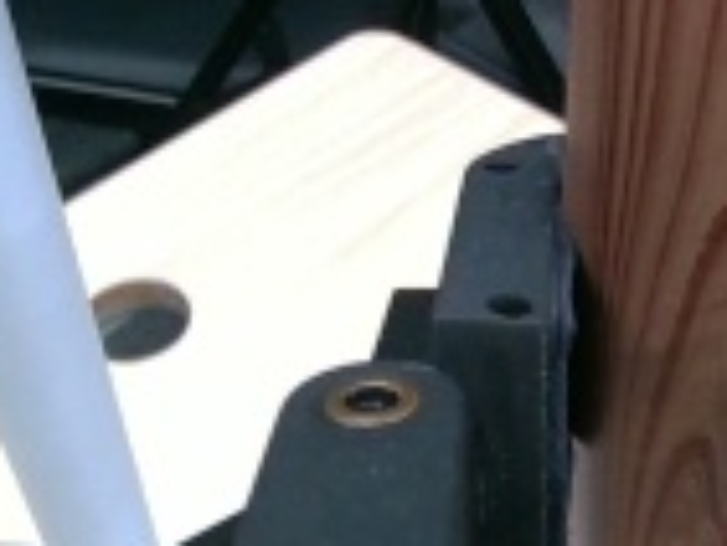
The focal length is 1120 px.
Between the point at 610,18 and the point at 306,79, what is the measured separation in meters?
0.595

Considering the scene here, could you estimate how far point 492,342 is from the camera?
0.082 meters

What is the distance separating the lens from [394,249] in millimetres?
569

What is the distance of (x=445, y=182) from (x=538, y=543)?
0.523 m

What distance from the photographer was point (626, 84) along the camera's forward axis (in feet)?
0.270

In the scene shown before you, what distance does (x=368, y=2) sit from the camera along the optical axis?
1.134 m

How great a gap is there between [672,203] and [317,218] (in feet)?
1.649

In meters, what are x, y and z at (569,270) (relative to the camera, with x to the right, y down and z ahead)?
(0.017, 0.000, 0.090)

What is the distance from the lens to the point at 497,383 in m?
0.082

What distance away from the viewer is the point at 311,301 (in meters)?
0.546

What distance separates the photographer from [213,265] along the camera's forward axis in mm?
566

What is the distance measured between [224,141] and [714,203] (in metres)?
0.558

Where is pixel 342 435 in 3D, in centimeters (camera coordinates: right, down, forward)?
(-0.1, 1.0, 7.4)

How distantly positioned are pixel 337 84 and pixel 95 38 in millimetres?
433

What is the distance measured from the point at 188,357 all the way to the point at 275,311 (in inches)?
1.76

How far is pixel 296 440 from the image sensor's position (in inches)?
2.92

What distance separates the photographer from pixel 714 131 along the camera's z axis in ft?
0.265

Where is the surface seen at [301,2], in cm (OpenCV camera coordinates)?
(-5.6, -26.6, 112.7)
